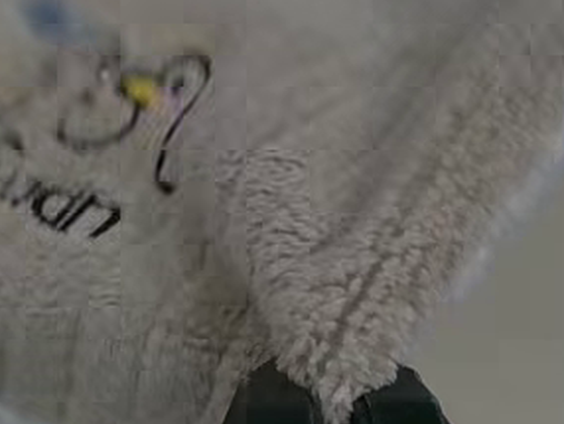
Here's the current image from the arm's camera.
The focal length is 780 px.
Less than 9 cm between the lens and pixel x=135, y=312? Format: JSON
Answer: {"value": false}
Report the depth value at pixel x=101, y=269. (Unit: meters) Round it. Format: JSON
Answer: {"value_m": 0.12}
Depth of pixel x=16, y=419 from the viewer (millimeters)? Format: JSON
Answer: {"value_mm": 120}
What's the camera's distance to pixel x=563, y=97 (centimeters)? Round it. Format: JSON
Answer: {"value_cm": 10}
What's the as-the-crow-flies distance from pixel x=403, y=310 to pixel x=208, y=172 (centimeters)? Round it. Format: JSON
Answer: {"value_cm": 5}
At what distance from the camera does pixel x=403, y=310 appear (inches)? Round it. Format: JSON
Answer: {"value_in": 3}
